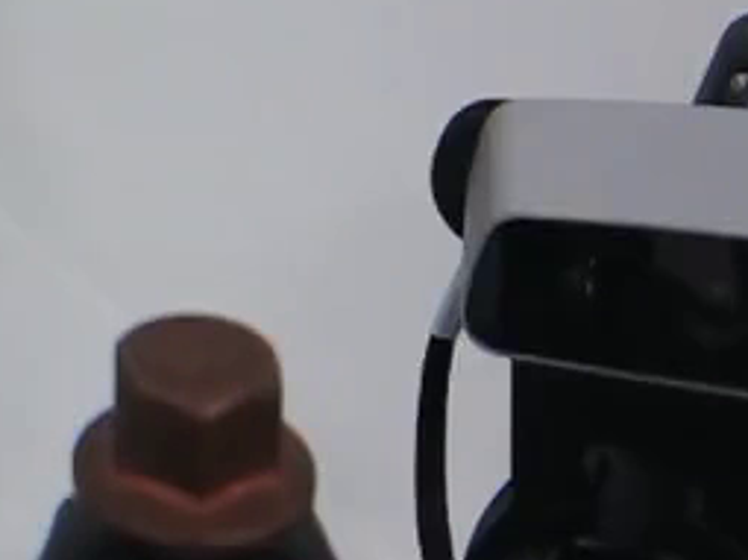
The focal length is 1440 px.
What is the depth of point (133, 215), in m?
0.63
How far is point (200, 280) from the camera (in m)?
0.63
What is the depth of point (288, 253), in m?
0.61
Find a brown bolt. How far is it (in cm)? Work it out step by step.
Position in the image: (195, 417)
Opposite edges: (193, 318), (193, 543)
Apparent size = 543 − 318 = 225 px
True size ≈ 1.6 cm
Distance from the camera = focal length × true size / apparent size = 1440 × 1.6 / 225 = 10.2 cm
